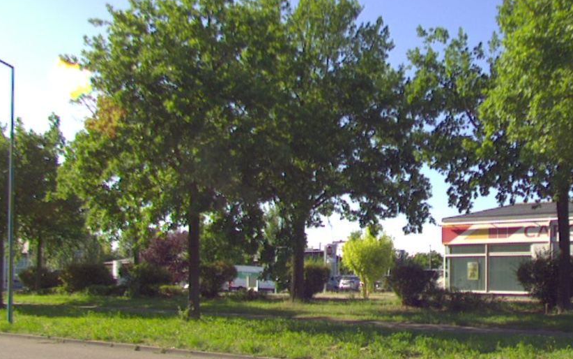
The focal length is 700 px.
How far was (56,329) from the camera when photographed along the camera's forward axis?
850 inches

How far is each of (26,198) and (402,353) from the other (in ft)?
80.1

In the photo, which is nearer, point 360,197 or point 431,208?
point 360,197

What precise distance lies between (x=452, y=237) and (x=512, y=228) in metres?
3.55

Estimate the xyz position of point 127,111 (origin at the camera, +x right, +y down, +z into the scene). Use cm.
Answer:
(-396, -162, 1847)

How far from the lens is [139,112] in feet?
58.3

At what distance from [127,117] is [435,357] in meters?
9.61

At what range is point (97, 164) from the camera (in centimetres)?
2078

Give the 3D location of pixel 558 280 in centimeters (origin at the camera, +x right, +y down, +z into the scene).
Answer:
(862, 306, 2106)

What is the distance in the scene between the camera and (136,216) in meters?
21.2

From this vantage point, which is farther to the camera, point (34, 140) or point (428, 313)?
point (34, 140)

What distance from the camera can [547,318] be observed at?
20.0 metres

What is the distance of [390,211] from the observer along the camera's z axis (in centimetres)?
2595

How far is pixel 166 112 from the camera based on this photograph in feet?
57.8

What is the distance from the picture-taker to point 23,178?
2853 cm

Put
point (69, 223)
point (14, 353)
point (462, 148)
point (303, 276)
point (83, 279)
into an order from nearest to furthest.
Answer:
point (14, 353)
point (462, 148)
point (303, 276)
point (83, 279)
point (69, 223)

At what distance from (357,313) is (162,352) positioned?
1075 cm

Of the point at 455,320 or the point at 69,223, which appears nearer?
the point at 455,320

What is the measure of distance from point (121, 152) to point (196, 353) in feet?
16.2

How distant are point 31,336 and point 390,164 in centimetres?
1298

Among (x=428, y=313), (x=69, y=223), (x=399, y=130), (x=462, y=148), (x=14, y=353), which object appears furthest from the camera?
(x=69, y=223)

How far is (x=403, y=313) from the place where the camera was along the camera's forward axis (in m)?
24.5

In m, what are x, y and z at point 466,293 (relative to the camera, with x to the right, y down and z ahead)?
(6.31, 3.85, 23.56)
